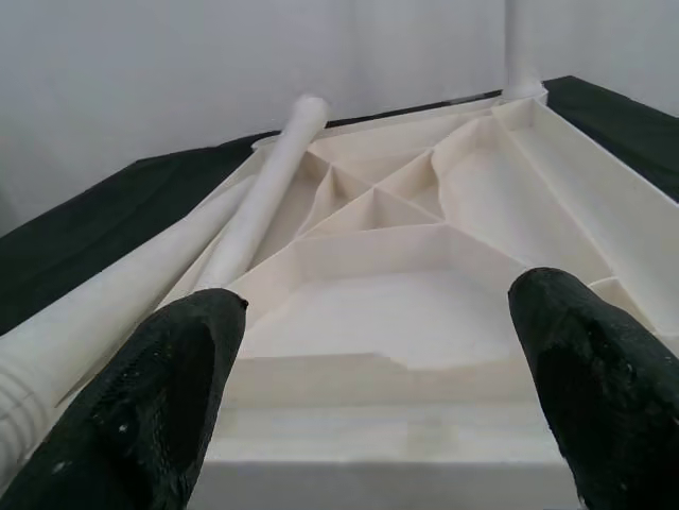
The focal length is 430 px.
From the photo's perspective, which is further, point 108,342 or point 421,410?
point 108,342

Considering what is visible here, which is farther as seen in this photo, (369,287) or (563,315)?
(369,287)

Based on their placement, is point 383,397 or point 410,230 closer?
point 383,397

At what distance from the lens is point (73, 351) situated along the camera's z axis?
191 mm

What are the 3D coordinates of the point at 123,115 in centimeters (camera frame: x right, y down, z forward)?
(-40.7, -25.9, 80.1)

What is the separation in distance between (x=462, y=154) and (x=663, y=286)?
0.22 metres

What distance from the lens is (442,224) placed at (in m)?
0.24

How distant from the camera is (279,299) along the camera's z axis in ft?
0.81

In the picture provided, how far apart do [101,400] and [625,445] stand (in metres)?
0.07

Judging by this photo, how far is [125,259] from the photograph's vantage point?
0.27 metres

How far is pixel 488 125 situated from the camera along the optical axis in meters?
0.41

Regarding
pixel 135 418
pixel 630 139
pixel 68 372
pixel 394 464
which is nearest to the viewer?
pixel 135 418

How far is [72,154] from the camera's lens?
0.85 m

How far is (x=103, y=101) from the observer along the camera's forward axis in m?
0.79

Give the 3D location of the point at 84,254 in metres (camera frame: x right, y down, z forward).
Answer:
(-0.262, 0.000, 0.438)

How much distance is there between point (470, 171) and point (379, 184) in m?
0.08

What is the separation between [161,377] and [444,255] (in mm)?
192

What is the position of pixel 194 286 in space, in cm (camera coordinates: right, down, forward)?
(-8.6, 1.9, 25.3)

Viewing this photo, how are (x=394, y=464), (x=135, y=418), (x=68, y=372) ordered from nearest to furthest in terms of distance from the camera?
(x=135, y=418) < (x=394, y=464) < (x=68, y=372)

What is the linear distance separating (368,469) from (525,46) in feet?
1.50

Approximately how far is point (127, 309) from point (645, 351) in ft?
0.75

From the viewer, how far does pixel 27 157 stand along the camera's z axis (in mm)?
871

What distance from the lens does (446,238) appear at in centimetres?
24.0
